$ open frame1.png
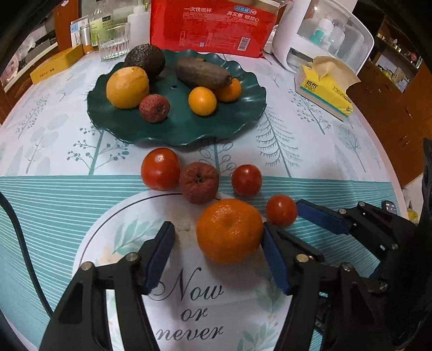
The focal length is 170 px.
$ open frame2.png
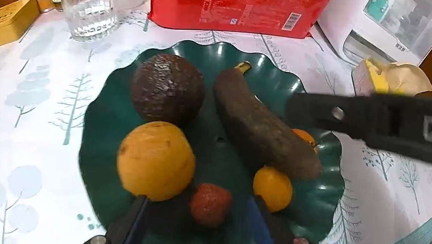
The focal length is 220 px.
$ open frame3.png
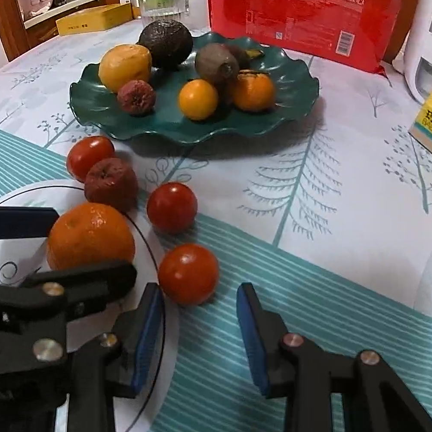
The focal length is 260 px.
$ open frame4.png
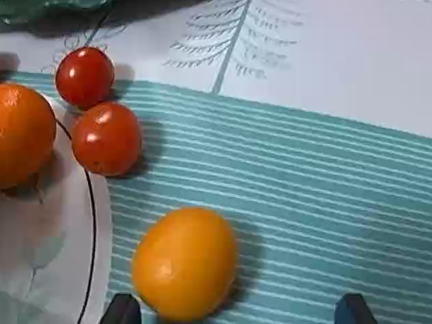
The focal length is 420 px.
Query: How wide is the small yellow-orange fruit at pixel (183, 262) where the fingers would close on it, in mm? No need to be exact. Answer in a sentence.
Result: The width of the small yellow-orange fruit at pixel (183, 262) is 32 mm.
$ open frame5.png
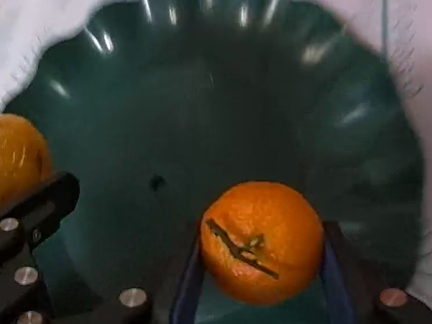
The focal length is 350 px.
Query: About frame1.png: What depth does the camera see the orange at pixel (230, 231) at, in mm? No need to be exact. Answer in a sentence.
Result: The camera is separated from the orange at pixel (230, 231) by 97 mm.
